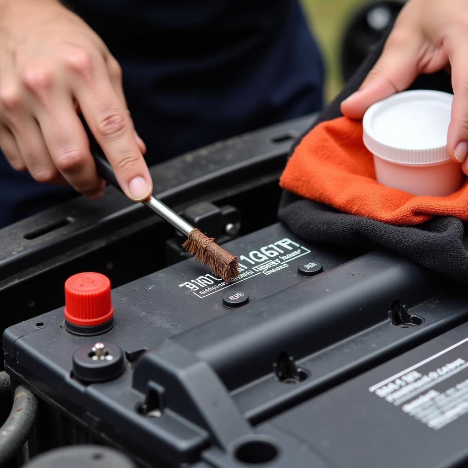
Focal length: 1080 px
How about the white plastic tub, does it exceed 9cm across? Answer yes or no.
=> No.
Planning a pinch grasp on the metal brush shaft seen at <149, 203>: how wide is it in centimeters?
=> 0.8cm.
How wide does the red battery cap measure in centimeters?
=> 2.8cm.
